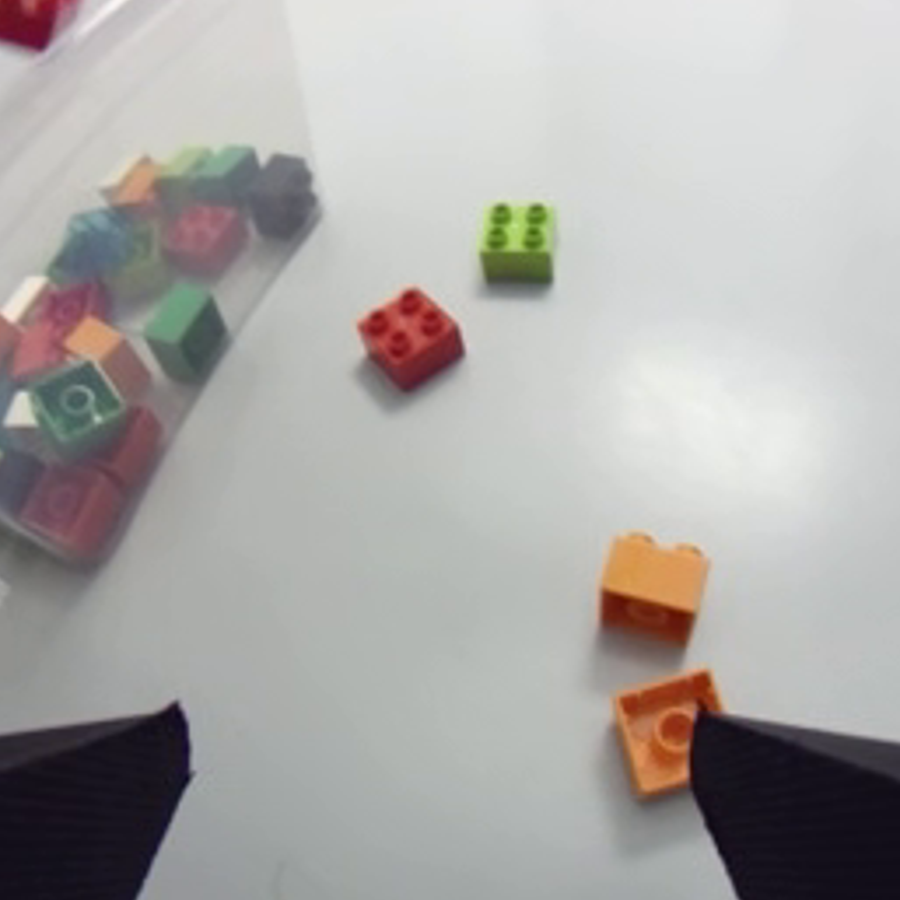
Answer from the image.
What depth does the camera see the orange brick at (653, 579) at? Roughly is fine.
24 cm
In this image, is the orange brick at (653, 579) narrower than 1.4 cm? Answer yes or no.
no
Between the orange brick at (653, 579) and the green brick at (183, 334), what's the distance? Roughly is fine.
22 cm
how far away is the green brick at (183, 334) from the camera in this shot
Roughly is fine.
32 cm
